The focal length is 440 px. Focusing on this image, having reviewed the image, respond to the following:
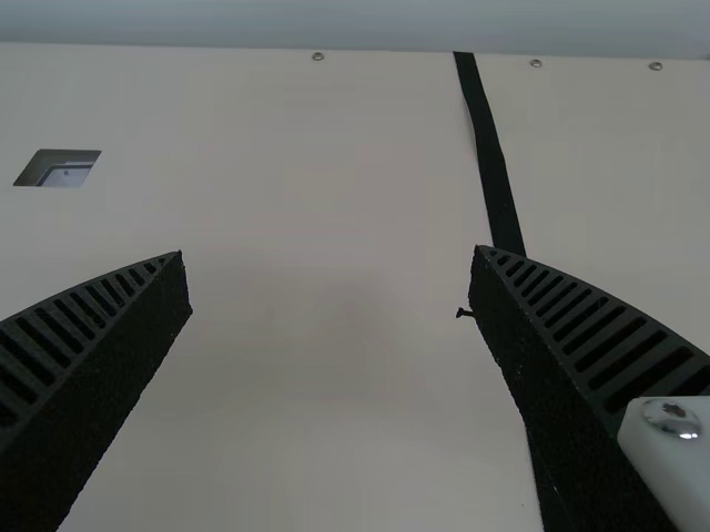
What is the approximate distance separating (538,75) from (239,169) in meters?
0.354

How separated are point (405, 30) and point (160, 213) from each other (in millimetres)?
387

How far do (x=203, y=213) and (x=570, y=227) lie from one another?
0.307 m

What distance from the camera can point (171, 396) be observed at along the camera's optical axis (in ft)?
0.901

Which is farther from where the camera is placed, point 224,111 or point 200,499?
point 224,111

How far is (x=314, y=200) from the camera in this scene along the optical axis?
1.234 feet

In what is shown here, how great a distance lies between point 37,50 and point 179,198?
0.345 m

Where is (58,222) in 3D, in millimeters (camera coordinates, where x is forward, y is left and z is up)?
(361, 249, 36)

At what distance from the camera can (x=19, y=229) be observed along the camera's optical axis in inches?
13.99

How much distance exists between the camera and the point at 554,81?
0.486 m

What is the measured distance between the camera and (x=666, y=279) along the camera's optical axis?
328 mm

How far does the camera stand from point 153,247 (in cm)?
34.6

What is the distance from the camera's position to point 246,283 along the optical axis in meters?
0.326

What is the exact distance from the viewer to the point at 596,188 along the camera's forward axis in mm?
386

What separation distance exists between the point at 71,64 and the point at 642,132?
0.635 meters

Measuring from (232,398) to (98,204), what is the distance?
222mm

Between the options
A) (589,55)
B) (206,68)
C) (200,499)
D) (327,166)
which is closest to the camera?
(200,499)

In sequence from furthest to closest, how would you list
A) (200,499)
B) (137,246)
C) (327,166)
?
(327,166)
(137,246)
(200,499)

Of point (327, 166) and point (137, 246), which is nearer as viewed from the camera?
point (137, 246)

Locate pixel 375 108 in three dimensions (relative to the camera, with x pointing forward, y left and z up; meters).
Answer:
(0.456, -0.020, 0.165)

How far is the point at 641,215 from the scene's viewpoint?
1.206 ft

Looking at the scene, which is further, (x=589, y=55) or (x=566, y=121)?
(x=589, y=55)

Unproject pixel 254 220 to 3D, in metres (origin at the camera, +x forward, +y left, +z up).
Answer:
(0.363, 0.084, 0.038)
